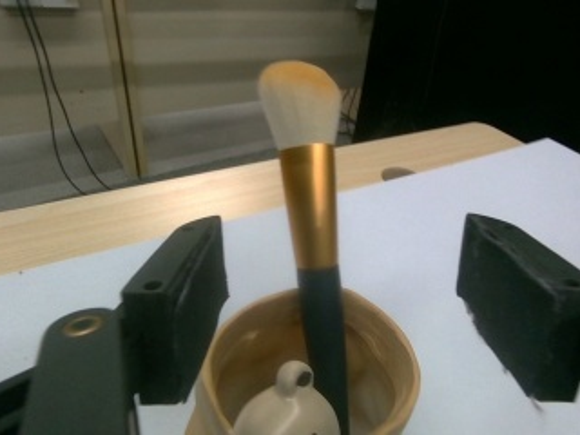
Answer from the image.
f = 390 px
[request] How far is the small tan cup @ column 374, row 363 located from the makeup brush @ column 310, row 182? Tell me briefly.
[reply] Around 80 millimeters, point to point.
[request] Range to the small tan cup @ column 374, row 363? Answer in a sentence.
[reply] It's roughly 159 millimeters from the lens.
[request] Say whether point column 510, row 240 sits closer to the lens than point column 528, row 113 does.
[reply] Yep
[request] Answer this for the image: point column 223, row 48 closer to the camera than the makeup brush @ column 310, row 182?
[reply] Nope
[request] For this image, is the camera closer to point column 452, row 359 or not, when compared with point column 388, row 368?
[reply] Nope
